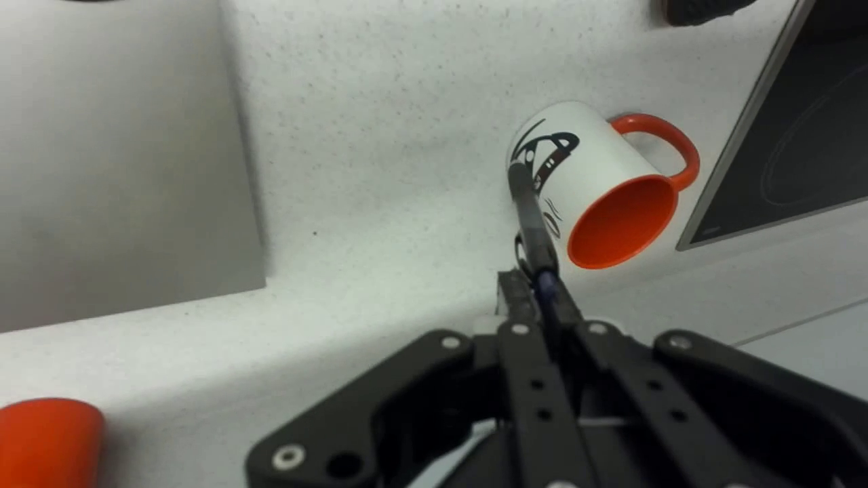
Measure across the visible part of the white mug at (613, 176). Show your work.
True size ≈ 11.8 cm
Opposite edges: (567, 102), (653, 240)
Size in the image = √((653 − 567)² + (240 − 102)²) = 163 px
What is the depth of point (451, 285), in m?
0.476
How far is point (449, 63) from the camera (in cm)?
31.7
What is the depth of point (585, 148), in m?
0.331
